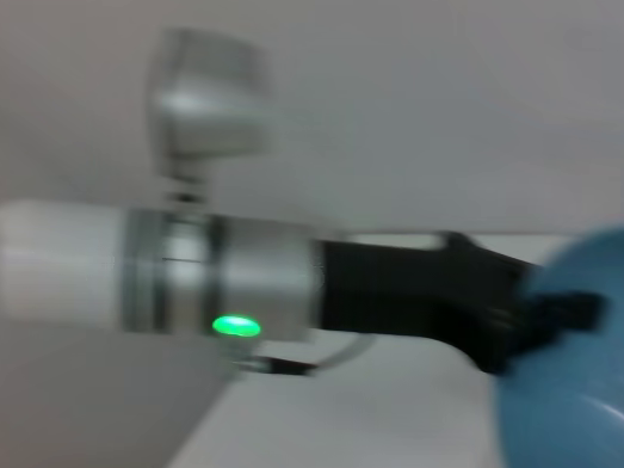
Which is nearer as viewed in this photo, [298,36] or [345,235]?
[298,36]

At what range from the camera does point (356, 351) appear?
0.720 meters

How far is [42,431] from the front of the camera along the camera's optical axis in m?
1.256

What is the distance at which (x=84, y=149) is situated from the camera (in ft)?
3.414

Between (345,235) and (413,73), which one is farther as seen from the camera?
(345,235)

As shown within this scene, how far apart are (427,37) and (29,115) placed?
71.8 cm

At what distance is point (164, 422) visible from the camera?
1.270 meters

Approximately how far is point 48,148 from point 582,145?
0.782 m

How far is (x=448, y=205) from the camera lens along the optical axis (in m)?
0.685

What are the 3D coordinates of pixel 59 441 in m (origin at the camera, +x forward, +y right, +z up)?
(1.270, -0.438, -0.359)

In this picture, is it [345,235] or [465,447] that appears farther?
[345,235]

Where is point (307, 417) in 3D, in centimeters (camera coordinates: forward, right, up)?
(69.8, -0.5, -17.7)

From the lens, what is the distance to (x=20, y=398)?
1216 millimetres

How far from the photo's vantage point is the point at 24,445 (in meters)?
1.265

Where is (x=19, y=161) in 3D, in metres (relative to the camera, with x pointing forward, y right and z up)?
(1.032, -0.411, 0.102)

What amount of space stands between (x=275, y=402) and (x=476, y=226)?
27.8cm

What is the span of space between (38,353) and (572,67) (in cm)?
99.2

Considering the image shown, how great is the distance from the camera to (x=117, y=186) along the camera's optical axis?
1.037 metres

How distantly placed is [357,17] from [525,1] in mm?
138

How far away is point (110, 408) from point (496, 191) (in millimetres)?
876

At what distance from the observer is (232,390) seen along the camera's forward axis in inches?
33.18
